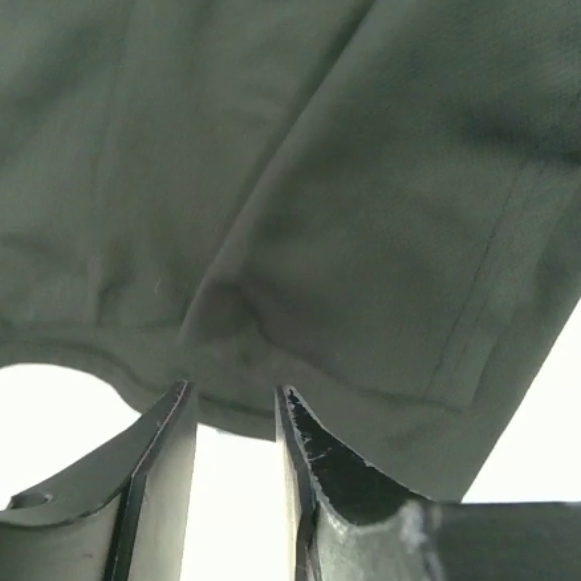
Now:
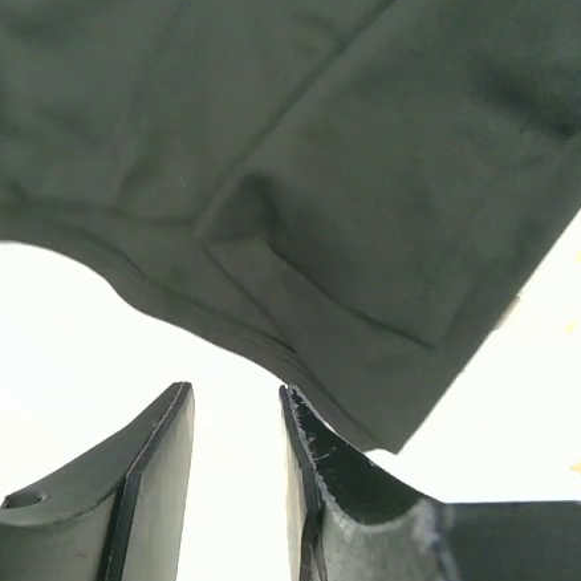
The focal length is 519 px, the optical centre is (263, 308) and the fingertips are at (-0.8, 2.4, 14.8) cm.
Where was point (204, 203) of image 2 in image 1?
[186, 301]
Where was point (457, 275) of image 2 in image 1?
[475, 333]
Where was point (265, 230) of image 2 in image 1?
[255, 318]
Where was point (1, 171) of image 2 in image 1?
out of view
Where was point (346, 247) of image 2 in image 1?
[344, 324]
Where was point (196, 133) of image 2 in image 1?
[160, 234]
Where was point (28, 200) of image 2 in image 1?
[14, 327]
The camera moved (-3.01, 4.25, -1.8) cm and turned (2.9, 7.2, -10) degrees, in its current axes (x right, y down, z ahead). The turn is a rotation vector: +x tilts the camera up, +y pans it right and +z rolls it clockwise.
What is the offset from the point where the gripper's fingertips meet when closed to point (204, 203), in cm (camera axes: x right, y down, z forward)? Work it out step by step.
In image 1: (186, 301)
Lens distortion: small
With the camera's turn undone = (186, 301) rotated by (-2.9, -7.2, 10) degrees = (118, 308)
Shift in y = 308 - 203 = 105 px
Pixels from centre = 308 - 308 = 0 px
Depth = (focal length · move down - pixels from centre · move ahead) / shift = (519 · 4.25 - 0 · (-1.8)) / 105 = (2205.75 - 0) / 105 = 2205.75 / 105 = 21.0 cm
Right of the camera = (x - centre x) · depth / focal length = (204 - 263) · 21.0 / 519 = -2.4 cm
Down from the camera = (y - centre y) · depth / focal length = (203 - 308) · 21.0 / 519 = -4.2 cm
From the fingertips = (right, down, depth) - fingertips = (-2.4, -4.2, 21.0) - (-0.8, 2.4, 14.8) = (-1.6, -6.6, 6.2) cm
Would closing now pinch that exact spot? no
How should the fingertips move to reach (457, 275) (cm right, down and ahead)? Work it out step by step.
In image 1: (475, 333)
Lens distortion: small
With the camera's turn undone = (475, 333) rotated by (-2.9, -7.2, 10) degrees = (394, 387)
Shift in y = 387 - 275 = 112 px
Pixels from centre = 387 - 308 = 79 px
Depth = (focal length · move down - pixels from centre · move ahead) / shift = (519 · 4.25 - 79 · (-1.8)) / 112 = (2205.75 - (-142.2)) / 112 = 2347.95 / 112 = 21.0 cm
Right of the camera = (x - centre x) · depth / focal length = (457 - 263) · 21.0 / 519 = 7.8 cm
Down from the camera = (y - centre y) · depth / focal length = (275 - 308) · 21.0 / 519 = -1.3 cm
From the fingertips = (right, down, depth) - fingertips = (7.8, -1.3, 21.0) - (-0.8, 2.4, 14.8) = (8.6, -3.7, 6.2) cm
Would closing now pinch that exact spot? no
